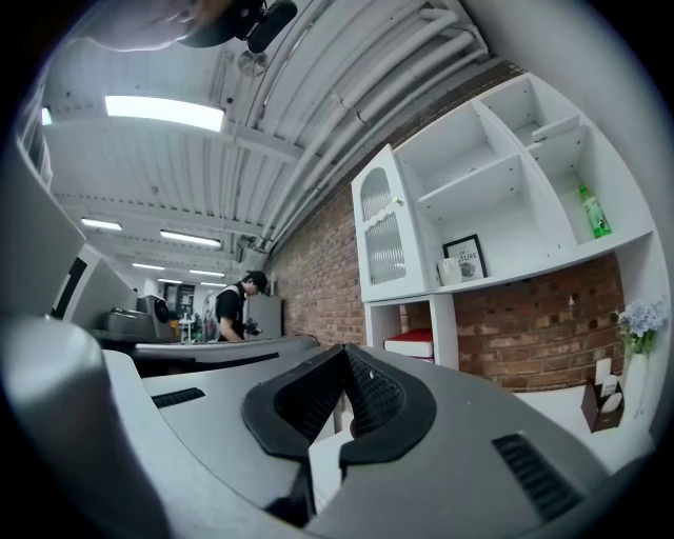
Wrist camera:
the cabinet door near (383,238) z-depth (millimetres): 616
z offset the spot at (232,202) from the spot at (325,244) (millimetres): 528
the spot at (359,197) depth from viewpoint (millimetres): 755
depth at the white mug near (450,272) (millimetres): 445
